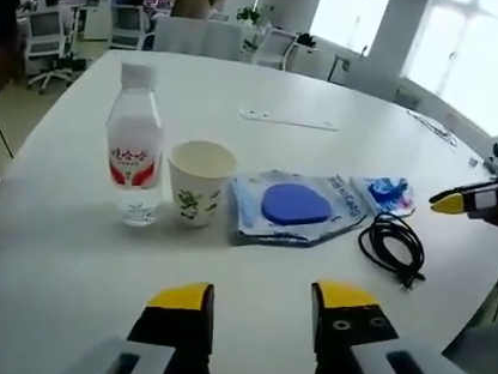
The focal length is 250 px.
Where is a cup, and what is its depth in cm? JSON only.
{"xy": [201, 164], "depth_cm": 28.2}
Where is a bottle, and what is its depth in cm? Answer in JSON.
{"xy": [134, 131], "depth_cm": 18.9}
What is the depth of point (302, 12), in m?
4.41
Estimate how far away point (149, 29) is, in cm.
222.0
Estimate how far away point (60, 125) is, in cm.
35.0
